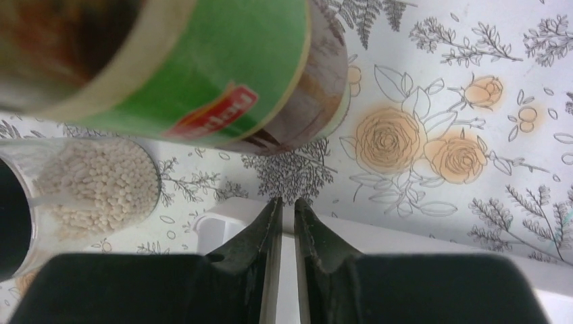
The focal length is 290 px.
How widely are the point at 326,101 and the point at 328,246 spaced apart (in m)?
0.041

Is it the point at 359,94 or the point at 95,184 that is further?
the point at 359,94

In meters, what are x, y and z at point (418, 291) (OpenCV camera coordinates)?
(0.014, 0.013, 0.031)

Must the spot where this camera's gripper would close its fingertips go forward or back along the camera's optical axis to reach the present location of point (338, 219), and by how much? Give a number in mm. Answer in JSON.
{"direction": "forward", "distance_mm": 32}

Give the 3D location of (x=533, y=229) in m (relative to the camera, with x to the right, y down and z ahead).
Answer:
(0.138, 0.036, 0.164)

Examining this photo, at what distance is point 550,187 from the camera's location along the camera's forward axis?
0.160 m

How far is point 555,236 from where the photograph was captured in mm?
162

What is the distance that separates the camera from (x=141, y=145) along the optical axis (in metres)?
0.201

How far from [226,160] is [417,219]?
12.5cm

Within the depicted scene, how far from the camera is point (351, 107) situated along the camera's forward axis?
6.82 inches

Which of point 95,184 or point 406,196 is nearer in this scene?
point 95,184

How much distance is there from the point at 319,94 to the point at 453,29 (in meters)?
0.131

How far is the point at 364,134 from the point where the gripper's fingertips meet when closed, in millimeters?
63

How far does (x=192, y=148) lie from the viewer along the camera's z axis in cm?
19.5

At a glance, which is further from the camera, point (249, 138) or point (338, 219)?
point (338, 219)

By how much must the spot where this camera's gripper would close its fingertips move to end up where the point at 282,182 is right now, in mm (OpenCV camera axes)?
(-3, -7, 37)

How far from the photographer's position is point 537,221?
0.163 metres

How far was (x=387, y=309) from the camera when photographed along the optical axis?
0.032 metres

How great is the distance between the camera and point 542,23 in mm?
151

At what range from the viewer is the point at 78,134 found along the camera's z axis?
0.686ft

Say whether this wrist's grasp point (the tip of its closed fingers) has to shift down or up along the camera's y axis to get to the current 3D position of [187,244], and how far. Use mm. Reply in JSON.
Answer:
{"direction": "down", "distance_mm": 37}

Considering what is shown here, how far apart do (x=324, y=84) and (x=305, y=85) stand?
0.011 meters

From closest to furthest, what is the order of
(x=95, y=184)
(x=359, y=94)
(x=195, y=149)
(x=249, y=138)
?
(x=249, y=138) < (x=95, y=184) < (x=359, y=94) < (x=195, y=149)

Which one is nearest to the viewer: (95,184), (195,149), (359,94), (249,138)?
(249,138)

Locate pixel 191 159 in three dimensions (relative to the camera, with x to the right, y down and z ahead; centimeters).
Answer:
(-6.5, -0.4, 19.5)

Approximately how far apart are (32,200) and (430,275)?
0.149 m

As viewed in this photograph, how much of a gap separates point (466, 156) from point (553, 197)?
0.166 ft
